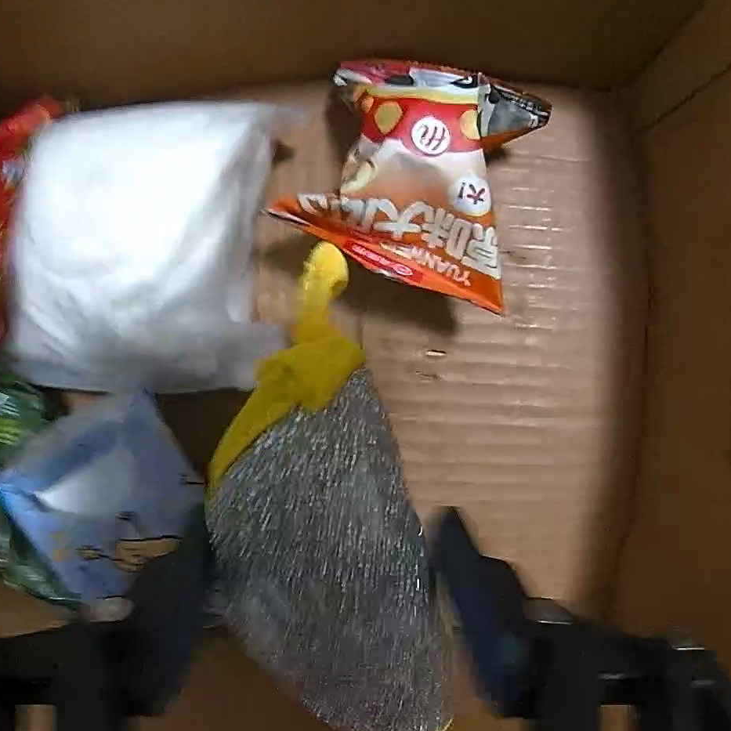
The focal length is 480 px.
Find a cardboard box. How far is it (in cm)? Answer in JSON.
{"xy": [721, 269], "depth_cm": 11.2}
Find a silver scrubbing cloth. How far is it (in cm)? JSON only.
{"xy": [329, 551], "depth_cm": 9.8}
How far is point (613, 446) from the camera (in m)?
0.165
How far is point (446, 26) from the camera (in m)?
0.125
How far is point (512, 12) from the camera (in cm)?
11.1
